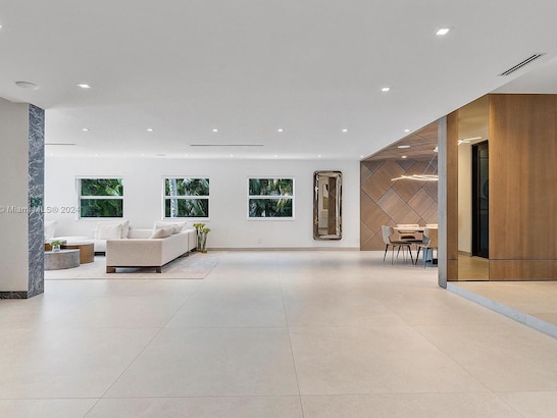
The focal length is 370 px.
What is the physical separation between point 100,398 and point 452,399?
2.29 meters

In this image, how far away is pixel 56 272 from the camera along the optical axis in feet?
23.8

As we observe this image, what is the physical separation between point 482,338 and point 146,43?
4.11 m

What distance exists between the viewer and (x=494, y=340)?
349 centimetres

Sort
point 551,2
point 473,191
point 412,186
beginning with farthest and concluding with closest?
1. point 412,186
2. point 473,191
3. point 551,2

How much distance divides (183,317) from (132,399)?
6.10ft

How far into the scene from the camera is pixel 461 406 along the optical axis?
2286 millimetres

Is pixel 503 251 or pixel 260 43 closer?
pixel 260 43

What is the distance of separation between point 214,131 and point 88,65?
10.8ft

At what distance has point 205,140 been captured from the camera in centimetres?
782

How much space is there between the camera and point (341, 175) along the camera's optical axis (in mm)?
11176

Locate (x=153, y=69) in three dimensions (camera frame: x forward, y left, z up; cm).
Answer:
(379, 130, 145)

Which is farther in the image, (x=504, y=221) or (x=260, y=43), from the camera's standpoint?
(x=504, y=221)

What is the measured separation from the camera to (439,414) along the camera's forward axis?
219 cm

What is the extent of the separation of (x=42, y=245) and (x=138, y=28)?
404cm

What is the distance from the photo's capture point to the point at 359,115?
5.69 m

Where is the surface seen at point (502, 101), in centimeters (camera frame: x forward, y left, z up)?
(577, -351, 169)

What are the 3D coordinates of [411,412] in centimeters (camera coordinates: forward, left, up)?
(221, -80, -123)

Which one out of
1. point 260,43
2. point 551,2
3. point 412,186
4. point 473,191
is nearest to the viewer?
point 551,2

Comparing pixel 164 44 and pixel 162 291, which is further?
pixel 162 291

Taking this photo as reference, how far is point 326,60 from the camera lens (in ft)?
11.6

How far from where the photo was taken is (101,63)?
3624 millimetres

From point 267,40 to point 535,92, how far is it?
4781 millimetres
